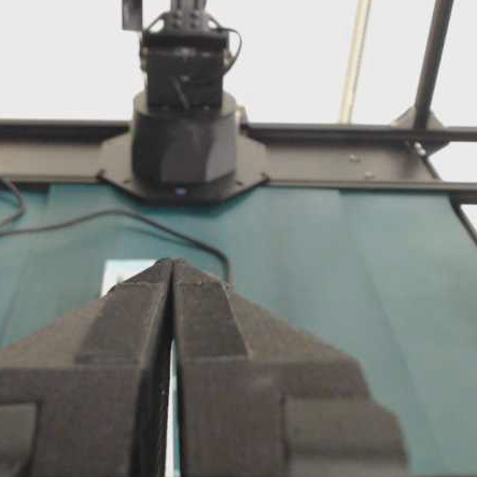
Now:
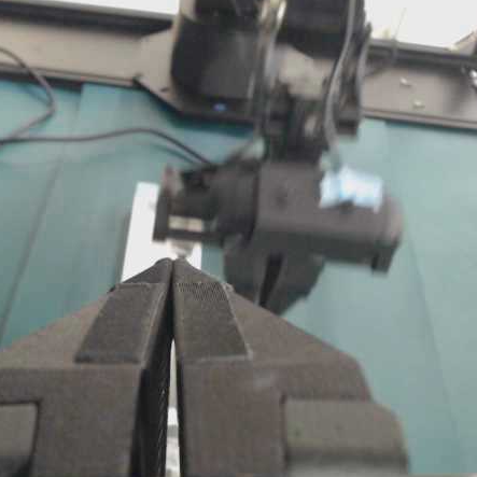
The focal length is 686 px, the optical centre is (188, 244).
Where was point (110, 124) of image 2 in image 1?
[77, 216]
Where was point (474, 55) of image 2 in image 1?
[414, 128]
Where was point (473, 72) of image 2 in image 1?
[417, 144]
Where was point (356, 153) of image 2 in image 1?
[315, 219]
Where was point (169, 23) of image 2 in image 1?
[126, 127]
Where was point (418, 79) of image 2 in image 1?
[366, 154]
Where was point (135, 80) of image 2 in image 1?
[99, 176]
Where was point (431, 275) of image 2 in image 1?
[399, 317]
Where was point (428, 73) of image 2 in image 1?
[374, 148]
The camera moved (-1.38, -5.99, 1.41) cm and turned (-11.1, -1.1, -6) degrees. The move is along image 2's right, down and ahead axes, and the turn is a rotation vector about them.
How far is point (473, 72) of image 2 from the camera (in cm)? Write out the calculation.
Same point in image 1: (417, 144)
Lens distortion: small
Corrected for the turn = (417, 144) rotated by (11.1, 1.1, 6) degrees = (459, 29)
Disparity in y = 29 - 72 = -43 px
Pixels from centre = 29 - 244 = -215 px
Depth = (focal length × move down - pixels from centre × move ahead) / disparity = (686 × (-5.99) - (-215) × 1.41) / (-43) = (-4109.14 - (-303.15)) / (-43) = -3805.99 / (-43) = 88.5 cm
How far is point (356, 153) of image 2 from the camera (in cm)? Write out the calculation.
Same point in image 1: (315, 219)
Lens distortion: small
Corrected for the turn = (315, 219) rotated by (11.1, 1.1, 6) degrees = (341, 98)
Disparity in y = 98 - 153 = -55 px
Pixels from centre = 98 - 244 = -146 px
Depth = (focal length × move down - pixels from centre × move ahead) / disparity = (686 × (-5.99) - (-146) × 1.41) / (-55) = (-4109.14 - (-205.86)) / (-55) = -3903.28 / (-55) = 71.0 cm
